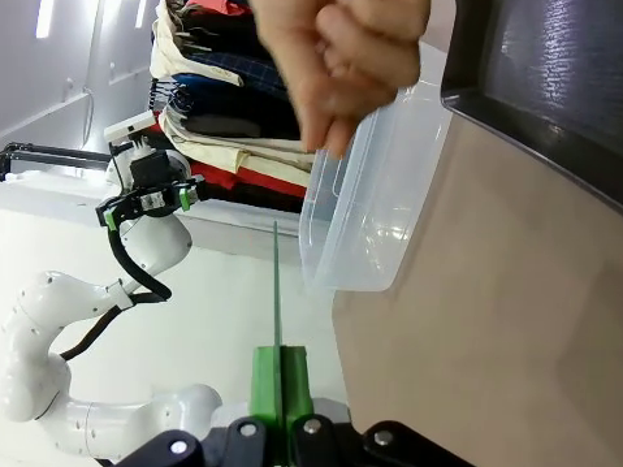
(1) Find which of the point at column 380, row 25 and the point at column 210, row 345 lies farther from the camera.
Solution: The point at column 210, row 345
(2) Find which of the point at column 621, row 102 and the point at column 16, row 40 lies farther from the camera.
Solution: The point at column 16, row 40
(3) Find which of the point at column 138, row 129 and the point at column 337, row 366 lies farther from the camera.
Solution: The point at column 337, row 366
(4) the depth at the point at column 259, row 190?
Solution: Around 6.9 ft
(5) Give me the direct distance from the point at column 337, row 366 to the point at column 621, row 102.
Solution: Around 6.3 ft
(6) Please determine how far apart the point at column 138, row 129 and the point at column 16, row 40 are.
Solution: Around 8.1 ft
